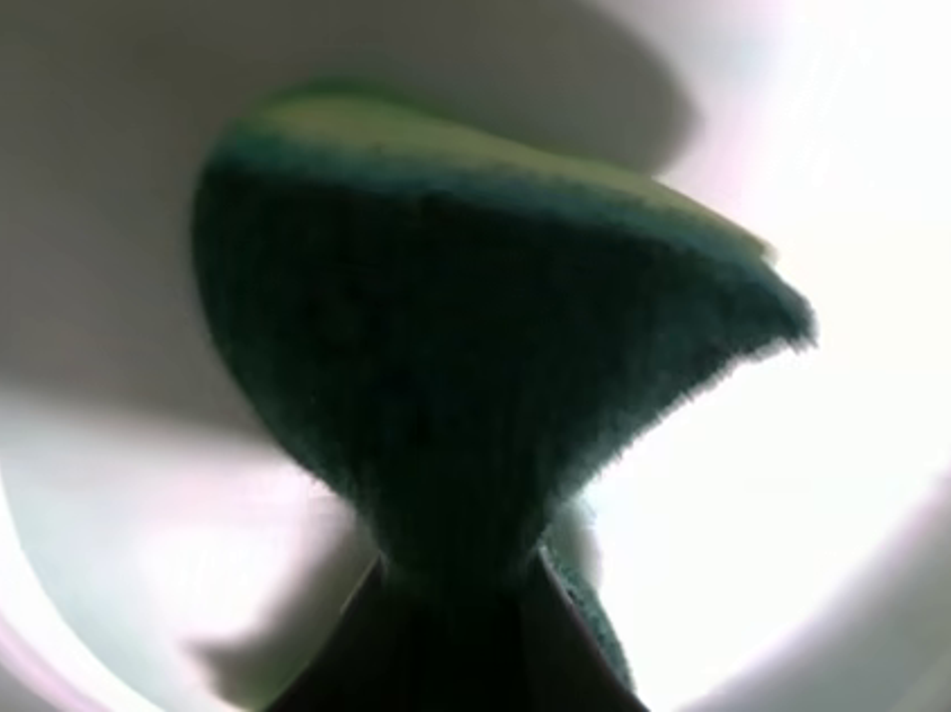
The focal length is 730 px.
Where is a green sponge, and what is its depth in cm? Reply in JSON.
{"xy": [454, 330], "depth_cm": 8.9}
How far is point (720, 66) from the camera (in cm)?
9.8
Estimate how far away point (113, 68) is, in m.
0.085
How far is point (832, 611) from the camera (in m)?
0.147
